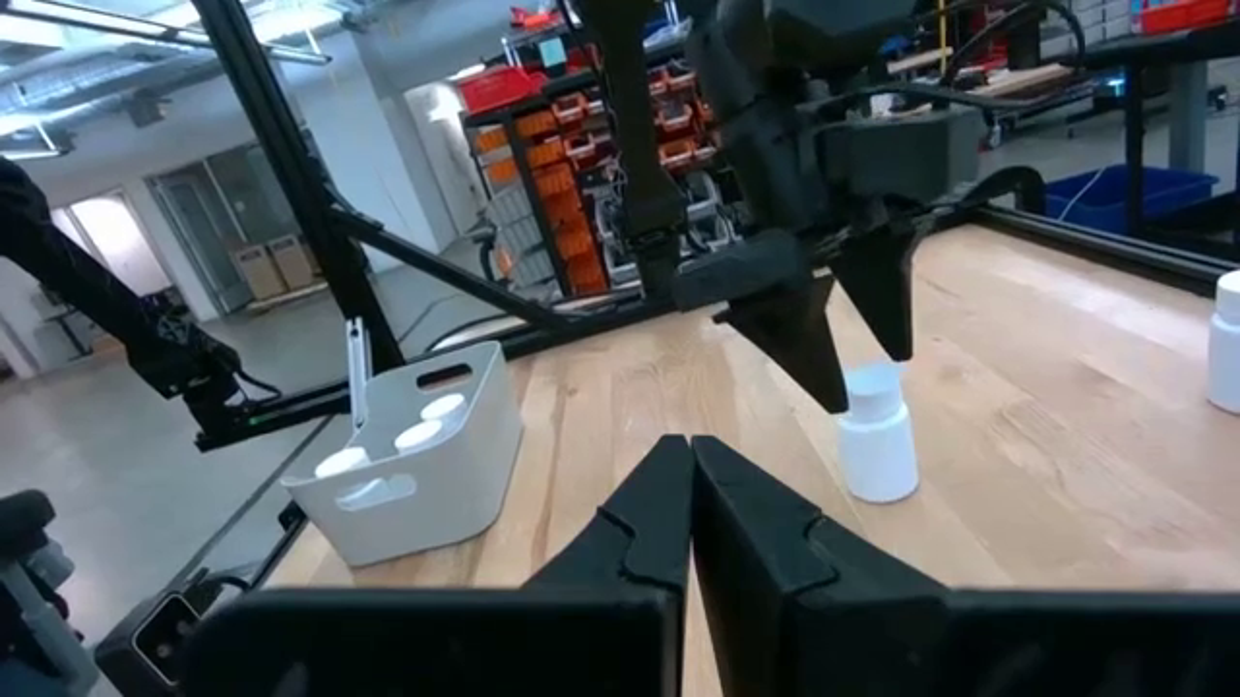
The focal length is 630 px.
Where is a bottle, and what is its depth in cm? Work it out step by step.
Position in the image: (876, 424)
Endpoints: (864, 366), (884, 502)
Size in pixels = √((884 - 864)² + (502 - 366)²) = 137 px
True size ≈ 7.9 cm
Depth = focal length · true size / size in pixels = 630 · 7.9 / 137 = 36.3 cm
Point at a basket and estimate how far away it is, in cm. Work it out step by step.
Position in the image: (500, 86)
Endpoints: (463, 100), (531, 74)
Size in pixels = √((531 - 463)² + (100 - 74)²) = 73 px
True size ≈ 31.1 cm
Depth = focal length · true size / size in pixels = 630 · 31.1 / 73 = 268.4 cm
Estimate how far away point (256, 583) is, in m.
0.484
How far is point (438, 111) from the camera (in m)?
5.277
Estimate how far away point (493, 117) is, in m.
2.669
